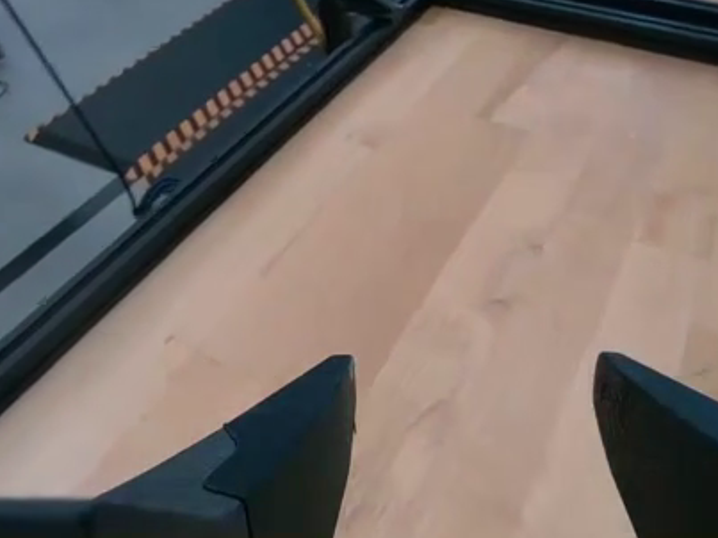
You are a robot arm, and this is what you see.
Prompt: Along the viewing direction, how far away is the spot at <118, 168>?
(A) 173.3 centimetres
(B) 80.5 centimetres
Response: (A) 173.3 centimetres

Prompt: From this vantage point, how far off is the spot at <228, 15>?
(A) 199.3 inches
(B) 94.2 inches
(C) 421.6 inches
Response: (B) 94.2 inches

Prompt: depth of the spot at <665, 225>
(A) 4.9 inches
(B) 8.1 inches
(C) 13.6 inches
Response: (C) 13.6 inches

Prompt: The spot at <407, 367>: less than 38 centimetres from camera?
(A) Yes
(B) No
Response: (A) Yes

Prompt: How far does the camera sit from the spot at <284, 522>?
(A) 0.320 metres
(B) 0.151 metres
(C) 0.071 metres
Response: (C) 0.071 metres

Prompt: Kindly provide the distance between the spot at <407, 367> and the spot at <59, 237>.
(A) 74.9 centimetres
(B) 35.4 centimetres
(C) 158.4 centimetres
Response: (C) 158.4 centimetres

